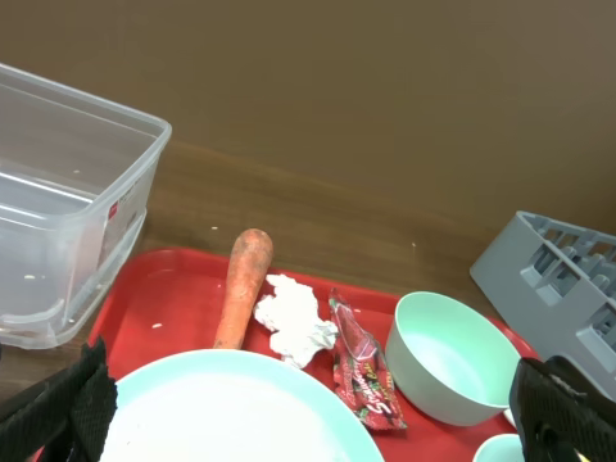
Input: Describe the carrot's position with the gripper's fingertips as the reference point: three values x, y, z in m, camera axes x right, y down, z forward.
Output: (-0.053, 0.008, 0.231)
